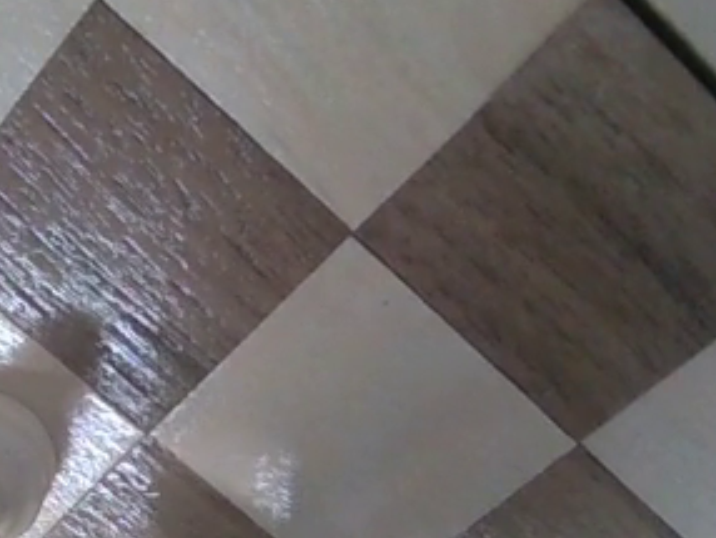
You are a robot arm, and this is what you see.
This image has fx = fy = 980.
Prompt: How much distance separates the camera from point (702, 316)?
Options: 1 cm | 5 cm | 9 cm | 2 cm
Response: 9 cm

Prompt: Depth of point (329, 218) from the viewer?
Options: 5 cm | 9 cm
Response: 9 cm

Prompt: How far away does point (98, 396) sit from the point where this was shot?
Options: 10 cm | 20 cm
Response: 10 cm

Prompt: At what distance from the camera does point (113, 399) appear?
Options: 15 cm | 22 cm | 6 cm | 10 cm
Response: 10 cm

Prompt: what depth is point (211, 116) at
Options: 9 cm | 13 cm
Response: 9 cm

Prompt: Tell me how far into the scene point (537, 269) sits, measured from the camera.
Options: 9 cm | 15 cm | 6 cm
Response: 9 cm

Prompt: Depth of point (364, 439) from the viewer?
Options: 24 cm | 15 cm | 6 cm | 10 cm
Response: 10 cm

